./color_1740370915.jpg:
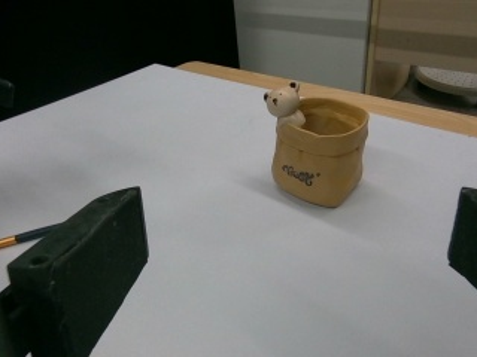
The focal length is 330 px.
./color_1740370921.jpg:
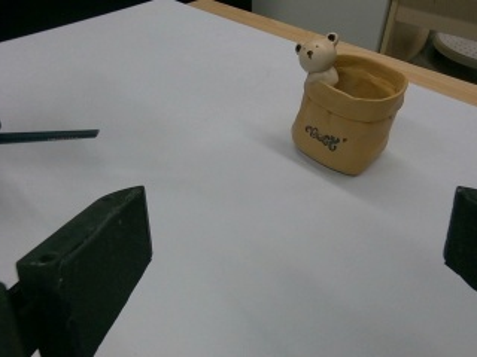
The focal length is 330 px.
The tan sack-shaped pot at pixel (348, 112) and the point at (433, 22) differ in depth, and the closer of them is the tan sack-shaped pot at pixel (348, 112).
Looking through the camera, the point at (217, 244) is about 9.1 in away.
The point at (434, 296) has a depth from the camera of 7.5 in.
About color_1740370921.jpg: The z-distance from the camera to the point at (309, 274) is 8.2 in.
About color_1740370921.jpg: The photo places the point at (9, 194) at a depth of 11.0 in.
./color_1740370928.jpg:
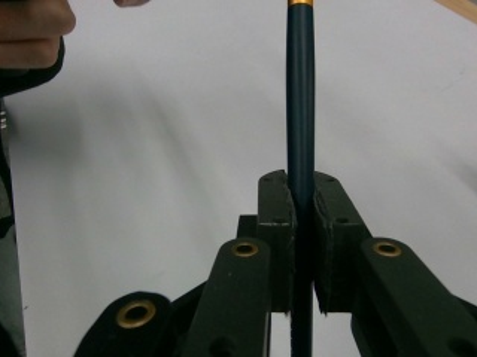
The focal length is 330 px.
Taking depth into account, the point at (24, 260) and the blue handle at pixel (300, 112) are 7.8 in apart.
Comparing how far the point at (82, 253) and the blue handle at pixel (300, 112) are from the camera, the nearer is the blue handle at pixel (300, 112).
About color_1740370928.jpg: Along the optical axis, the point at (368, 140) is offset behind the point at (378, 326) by 7.6 in.
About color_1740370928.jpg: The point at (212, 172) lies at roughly 9.4 in from the camera.
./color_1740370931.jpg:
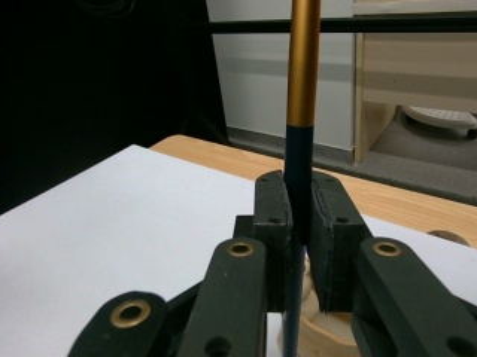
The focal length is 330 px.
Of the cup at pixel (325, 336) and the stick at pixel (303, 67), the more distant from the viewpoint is the cup.
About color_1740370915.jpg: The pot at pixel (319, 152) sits 9.9 in from the camera.
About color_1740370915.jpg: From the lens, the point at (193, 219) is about 11.8 in away.
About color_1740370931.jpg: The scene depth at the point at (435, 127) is 66.6 in.
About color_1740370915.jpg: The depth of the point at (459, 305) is 7.7 in.
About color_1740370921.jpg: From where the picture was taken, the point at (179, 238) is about 9.3 in away.
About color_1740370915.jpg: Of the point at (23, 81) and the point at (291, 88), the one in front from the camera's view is the point at (291, 88).
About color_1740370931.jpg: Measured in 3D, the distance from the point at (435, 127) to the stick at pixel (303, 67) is 76.8 in.
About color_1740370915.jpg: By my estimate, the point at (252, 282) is 9.3 in from the camera.
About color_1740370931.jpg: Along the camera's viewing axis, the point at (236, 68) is 64.3 in out.
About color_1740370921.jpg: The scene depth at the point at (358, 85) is 10.9 in.
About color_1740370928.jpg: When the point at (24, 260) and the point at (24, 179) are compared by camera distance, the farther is the point at (24, 179).
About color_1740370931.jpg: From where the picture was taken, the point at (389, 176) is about 55.0 in away.
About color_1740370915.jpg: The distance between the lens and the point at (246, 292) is 9.1 in.
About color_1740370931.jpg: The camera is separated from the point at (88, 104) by 45.3 in.
